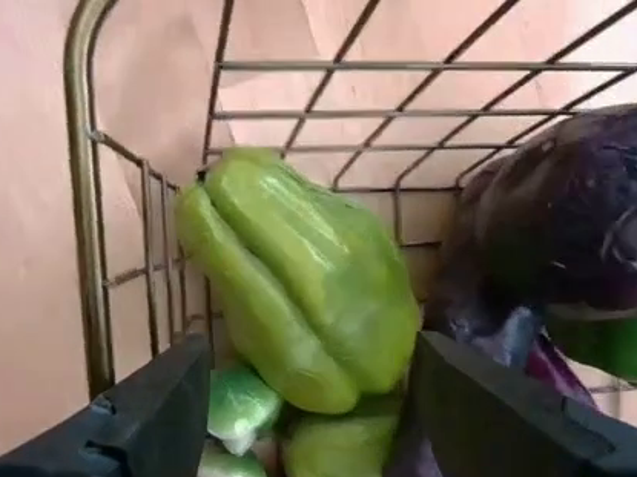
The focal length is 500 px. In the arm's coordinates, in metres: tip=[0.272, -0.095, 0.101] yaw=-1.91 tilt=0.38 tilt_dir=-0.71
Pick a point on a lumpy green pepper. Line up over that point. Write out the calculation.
Lumpy green pepper: pixel (298, 276)
Spot straight below the gripper: (270, 332)
Error right in the picture: about 0.008 m
Error up in the picture: about 0.018 m
Picture right, in the arm's axes = (cos(yaw), sin(yaw)) = (cos(-1.91), sin(-1.91)) = (-0.333, -0.943)
Picture up, in the arm's axes = (-sin(yaw), cos(yaw)) = (0.943, -0.333)
Move = error right * picture right + error up * picture up = 0.008 * (-0.333, -0.943) + 0.018 * (0.943, -0.333) = (0.014, -0.014) m
New position = tip + move = (0.272, -0.095) + (0.014, -0.014) = (0.286, -0.109) m
Length of the move = sqrt(0.014^2 + (-0.014)^2) = 0.01980 m
Lined up to begin with (within 0.02 m)? 0.01980 < 0.02, so yes
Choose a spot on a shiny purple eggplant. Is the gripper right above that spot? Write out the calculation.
Shiny purple eggplant: pixel (613, 201)
Spot straight below the gripper: (270, 332)
Error right in the picture: about 0.089 m
Error up in the picture: about 0.038 m
Picture right, in the arm's axes = (cos(yaw), sin(yaw)) = (cos(-1.91), sin(-1.91)) = (-0.333, -0.943)
Picture up, in the arm's axes = (-sin(yaw), cos(yaw)) = (0.943, -0.333)
Move = error right * picture right + error up * picture up = 0.089 * (-0.333, -0.943) + 0.038 * (0.943, -0.333) = (0.006, -0.097) m
New position = tip + move = (0.272, -0.095) + (0.006, -0.097) = (0.278, -0.192) m
Length of the move = sqrt(0.006^2 + (-0.097)^2) = 0.097 m
Lined up (within 0.02 m)? 0.097 >= 0.02, so no
